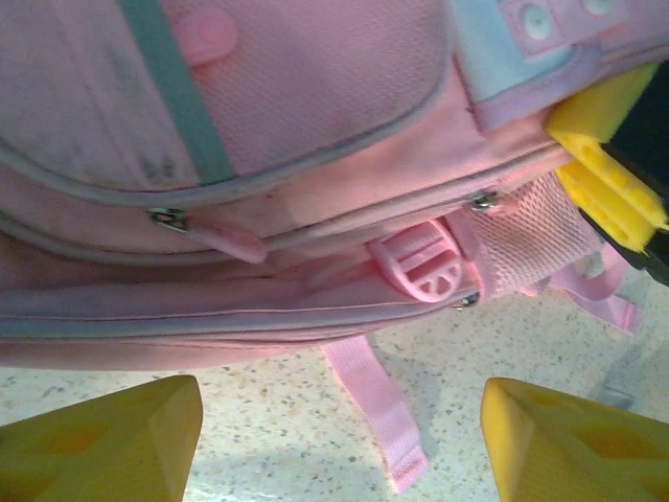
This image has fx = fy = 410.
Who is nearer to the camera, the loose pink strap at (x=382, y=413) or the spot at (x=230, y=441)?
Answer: That would be the spot at (x=230, y=441).
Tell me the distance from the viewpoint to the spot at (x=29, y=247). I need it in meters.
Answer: It's about 0.124 meters away.
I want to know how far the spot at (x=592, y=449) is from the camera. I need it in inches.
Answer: About 2.8 inches.
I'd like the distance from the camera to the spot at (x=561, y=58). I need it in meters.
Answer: Around 0.152 meters.
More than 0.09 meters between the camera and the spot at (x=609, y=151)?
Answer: Yes
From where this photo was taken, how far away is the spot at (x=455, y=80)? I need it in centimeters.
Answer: Somewhere near 14.8 centimeters.
